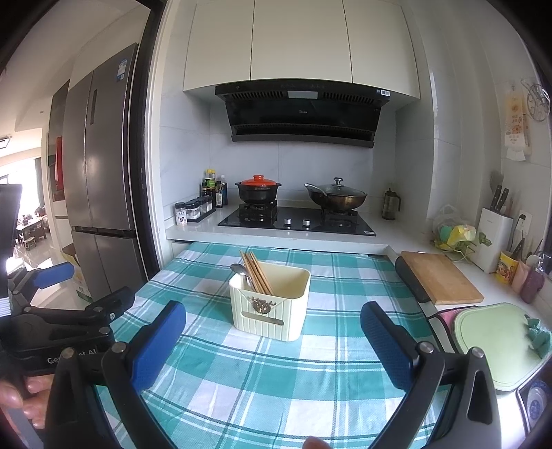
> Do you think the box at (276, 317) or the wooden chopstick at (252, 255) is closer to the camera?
The box
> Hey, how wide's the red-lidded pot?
20.2cm
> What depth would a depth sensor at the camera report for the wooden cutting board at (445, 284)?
46.6cm
